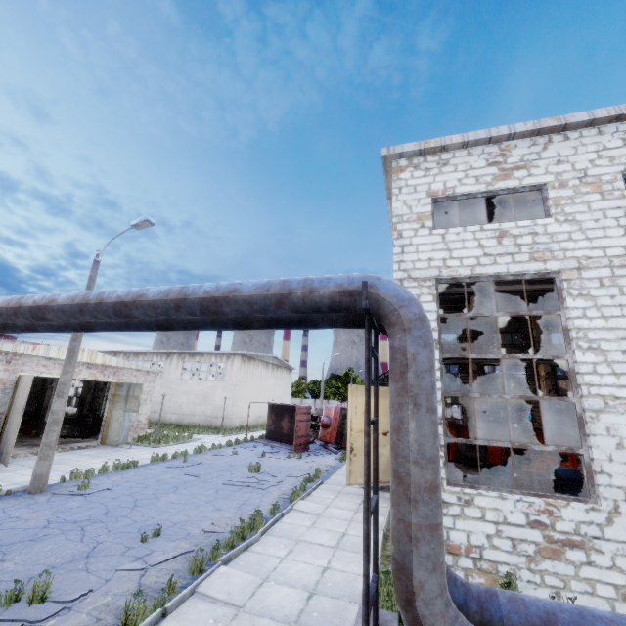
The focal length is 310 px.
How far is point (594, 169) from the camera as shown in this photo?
8.10 metres

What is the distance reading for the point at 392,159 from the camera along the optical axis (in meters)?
9.93

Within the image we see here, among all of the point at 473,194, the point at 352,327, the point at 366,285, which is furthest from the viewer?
the point at 473,194

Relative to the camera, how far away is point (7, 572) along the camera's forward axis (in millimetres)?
6059

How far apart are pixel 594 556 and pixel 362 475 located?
24.4ft

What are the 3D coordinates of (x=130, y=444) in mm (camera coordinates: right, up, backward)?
(-10991, -7927, -18859)

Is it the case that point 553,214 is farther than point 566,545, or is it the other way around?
point 553,214

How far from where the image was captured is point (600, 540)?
20.3 feet

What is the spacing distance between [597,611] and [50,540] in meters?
10.5

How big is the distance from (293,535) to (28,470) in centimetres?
1248

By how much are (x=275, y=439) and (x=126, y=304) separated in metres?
22.6

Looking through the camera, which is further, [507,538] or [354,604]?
[507,538]

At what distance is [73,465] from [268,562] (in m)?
12.9

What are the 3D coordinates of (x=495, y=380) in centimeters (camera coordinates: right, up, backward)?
(1416, -528, -2430)

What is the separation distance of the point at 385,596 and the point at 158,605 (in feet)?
12.9

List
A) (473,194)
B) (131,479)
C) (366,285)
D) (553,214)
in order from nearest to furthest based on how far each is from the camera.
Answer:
(366,285) → (553,214) → (473,194) → (131,479)

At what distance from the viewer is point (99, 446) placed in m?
19.5

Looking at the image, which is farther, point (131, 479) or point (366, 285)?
point (131, 479)

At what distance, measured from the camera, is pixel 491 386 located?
24.3m

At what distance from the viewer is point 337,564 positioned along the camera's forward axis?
706cm

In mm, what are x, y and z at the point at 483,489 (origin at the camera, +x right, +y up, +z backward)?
(3858, -3990, -7074)

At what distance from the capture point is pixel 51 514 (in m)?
8.95

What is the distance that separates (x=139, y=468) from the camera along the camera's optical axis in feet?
48.6
